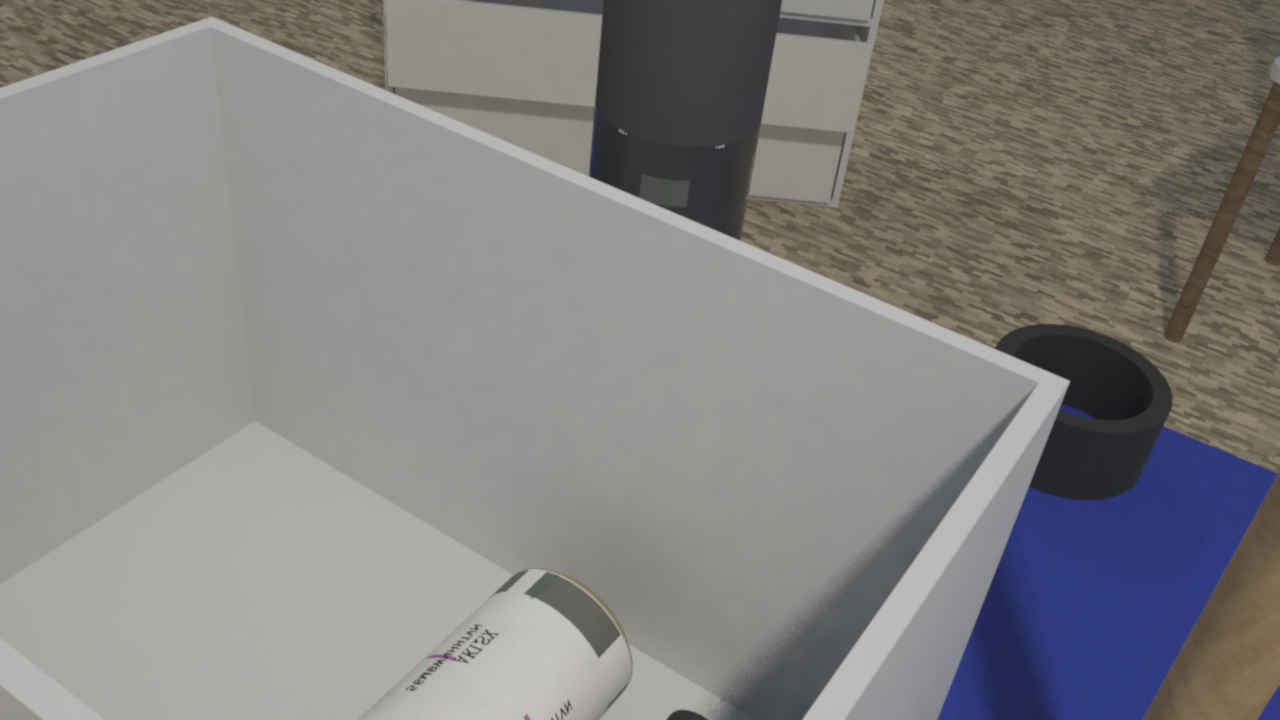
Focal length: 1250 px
Estimate how far from the lens pixel (397,13) is.
1) 336.3 cm 2) 191.7 cm
2) 191.7 cm
For the log: distance between pixel (737,631) and pixel (397,13)?
1) 241.0 cm 2) 106.1 cm 3) 363.3 cm 4) 159.9 cm
4) 159.9 cm
What's the depth to pixel (311,650)?
1) 81.0 cm 2) 54.0 cm
2) 54.0 cm
i need the depth for pixel (480,490)
1) 101.1 cm 2) 18.0 cm 3) 32.0 cm 4) 56.9 cm
4) 56.9 cm
Guess how far pixel (737,631) is from the lens.
1) 51.3 cm 2) 24.2 cm
1) 51.3 cm
